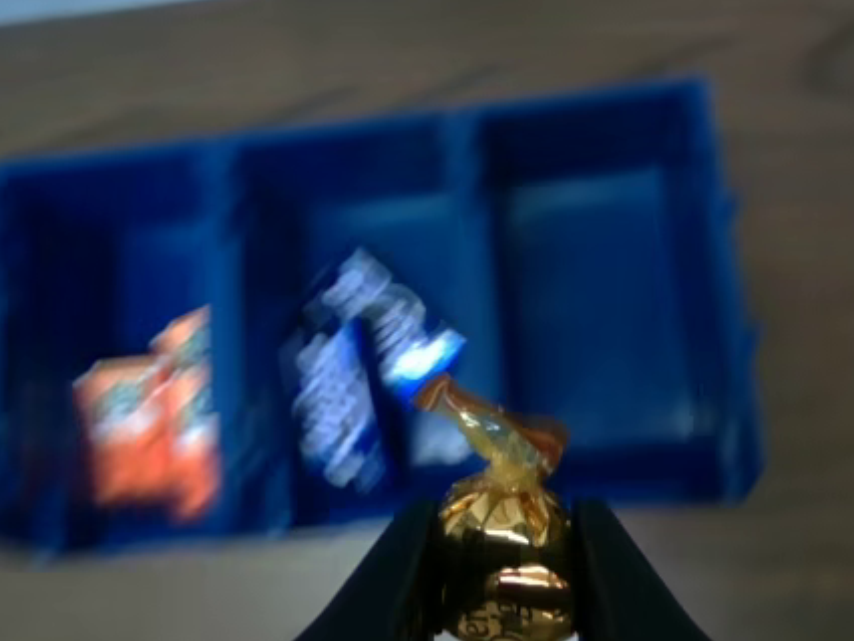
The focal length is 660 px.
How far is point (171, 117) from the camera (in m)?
0.36
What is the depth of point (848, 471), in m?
0.31
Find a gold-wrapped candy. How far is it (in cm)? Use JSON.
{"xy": [503, 515], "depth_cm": 8.4}
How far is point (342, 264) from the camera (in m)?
0.32
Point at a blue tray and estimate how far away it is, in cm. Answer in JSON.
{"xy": [537, 207], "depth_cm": 33.8}
